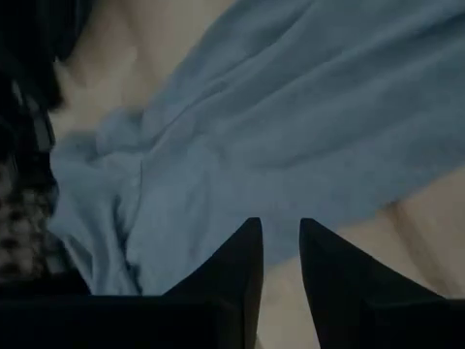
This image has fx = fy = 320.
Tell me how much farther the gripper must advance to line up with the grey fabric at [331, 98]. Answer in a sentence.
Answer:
Only counting the approach direction, the grey fabric at [331, 98] is forward of the fingertip plane by 108 millimeters.
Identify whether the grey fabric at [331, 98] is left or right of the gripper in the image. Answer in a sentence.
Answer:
From the hand's current position, the grey fabric at [331, 98] is to the right.
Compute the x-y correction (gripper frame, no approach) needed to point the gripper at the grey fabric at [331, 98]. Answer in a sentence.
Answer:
Aligning the claw with the grey fabric at [331, 98] in the tool frame takes 39 millimeters right and 32 millimeters up.
